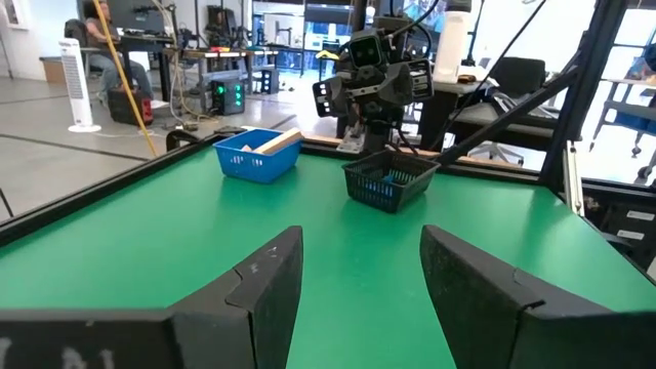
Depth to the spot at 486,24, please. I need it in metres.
4.164 metres

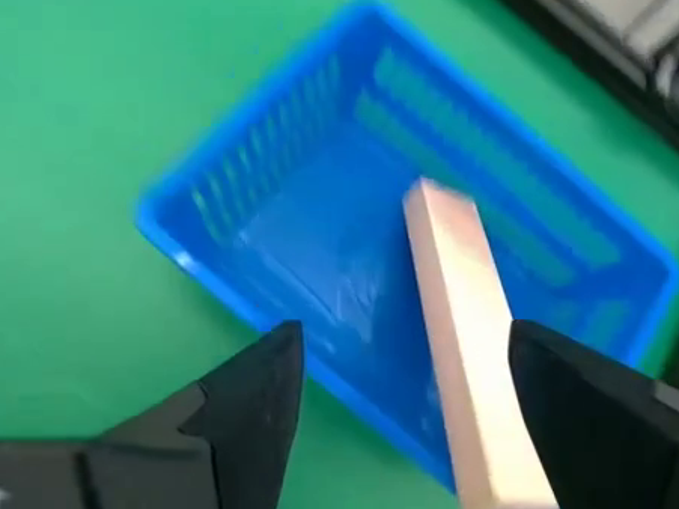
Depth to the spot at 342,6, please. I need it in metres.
0.229 metres

